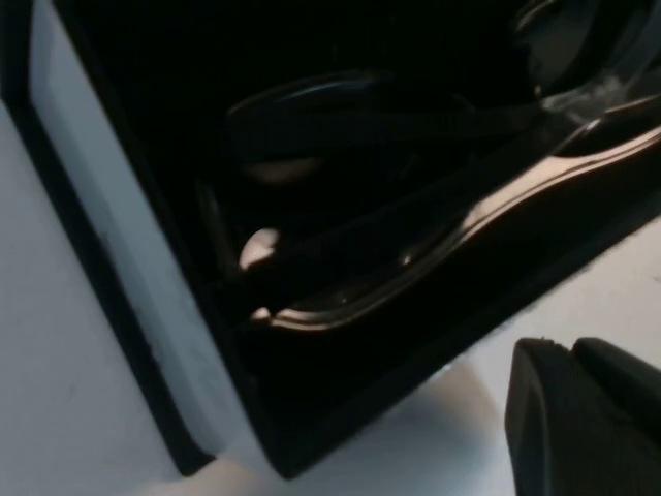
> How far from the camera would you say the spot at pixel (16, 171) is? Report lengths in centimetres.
about 13.3 centimetres
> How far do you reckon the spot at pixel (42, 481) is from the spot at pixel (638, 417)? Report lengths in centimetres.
about 10.8 centimetres
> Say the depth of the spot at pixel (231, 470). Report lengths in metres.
about 0.135 metres
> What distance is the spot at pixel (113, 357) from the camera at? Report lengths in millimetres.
about 134 millimetres
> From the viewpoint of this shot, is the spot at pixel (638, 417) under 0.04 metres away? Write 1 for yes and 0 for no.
0
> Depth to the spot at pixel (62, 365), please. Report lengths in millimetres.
about 129 millimetres
